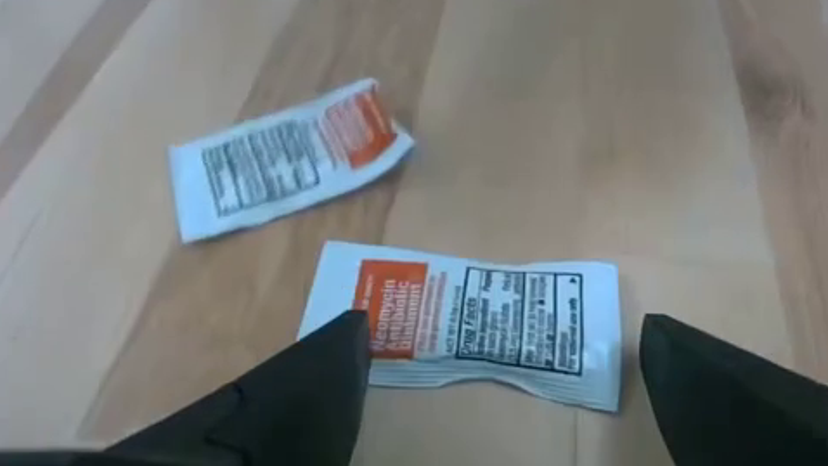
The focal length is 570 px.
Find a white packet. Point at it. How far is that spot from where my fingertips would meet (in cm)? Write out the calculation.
Where the fingertips would meet: pixel (507, 334), depth ≈ 10.9 cm
White packet: pixel (515, 324), depth ≈ 11.0 cm
Forward = object depth − fingertip depth = 11.0 − 10.9 = 0.1 cm
Right of the fingertips ≈ 0.2 cm
Down from the fingertips ≈ -0.2 cm
Total distance = √(forward² + right² + down²) = √(0.1² + 0.2² + (-0.2)²) = 0.3 cm
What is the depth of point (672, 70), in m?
0.15
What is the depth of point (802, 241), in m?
0.13
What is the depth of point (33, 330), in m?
0.11
